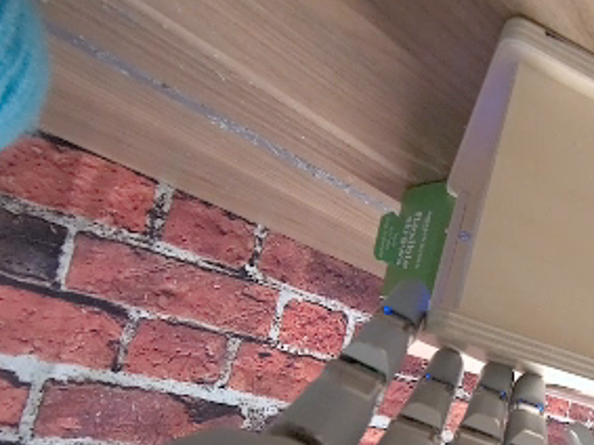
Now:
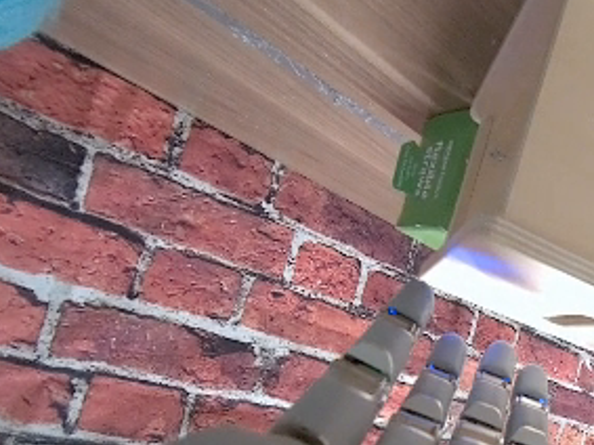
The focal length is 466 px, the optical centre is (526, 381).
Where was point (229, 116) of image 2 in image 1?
[210, 188]
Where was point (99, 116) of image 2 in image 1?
[80, 196]
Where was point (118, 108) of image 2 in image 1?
[98, 186]
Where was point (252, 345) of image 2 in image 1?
[240, 407]
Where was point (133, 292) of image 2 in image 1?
[117, 365]
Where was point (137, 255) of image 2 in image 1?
[120, 327]
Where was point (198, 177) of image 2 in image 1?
[180, 246]
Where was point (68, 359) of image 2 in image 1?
[51, 438]
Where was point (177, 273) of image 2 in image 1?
[161, 342]
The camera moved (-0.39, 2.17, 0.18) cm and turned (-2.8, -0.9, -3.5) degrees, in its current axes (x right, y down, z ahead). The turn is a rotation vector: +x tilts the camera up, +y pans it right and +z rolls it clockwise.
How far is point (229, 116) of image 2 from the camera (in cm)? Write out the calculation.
Same point in image 1: (210, 188)
Lens distortion: small, but non-square pixels can throw off triangulation
Estimated depth ≈ 46.0 cm
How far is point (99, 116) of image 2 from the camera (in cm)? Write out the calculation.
Same point in image 1: (80, 196)
Lens distortion: small, but non-square pixels can throw off triangulation
Estimated depth ≈ 44.9 cm
